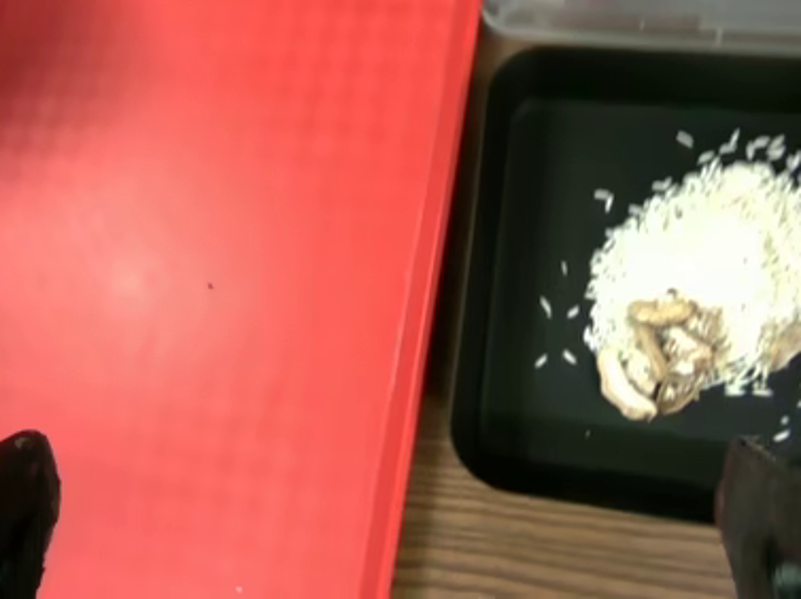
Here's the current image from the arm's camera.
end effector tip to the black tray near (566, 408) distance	227 mm.
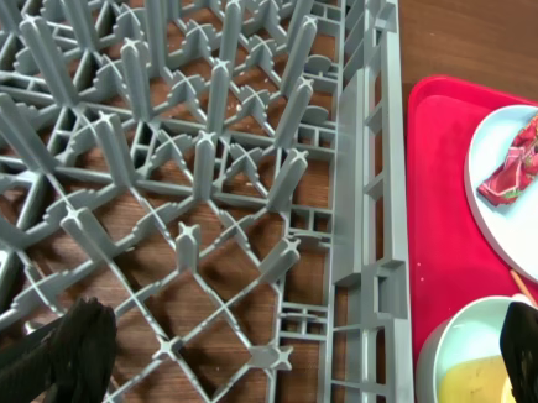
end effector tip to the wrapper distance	349 mm.
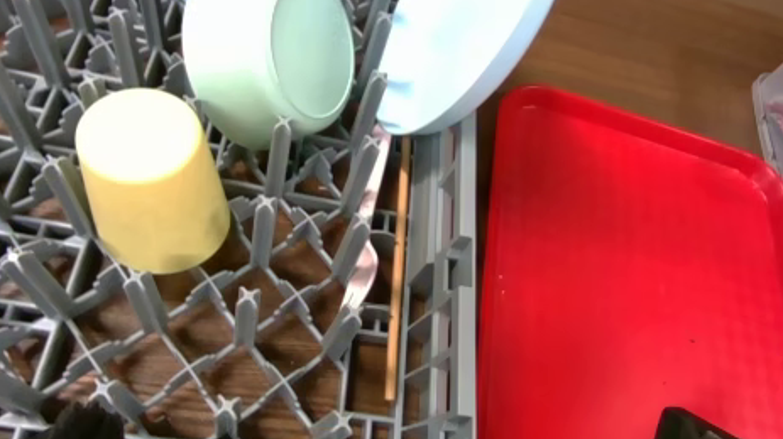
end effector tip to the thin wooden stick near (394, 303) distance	262 mm.
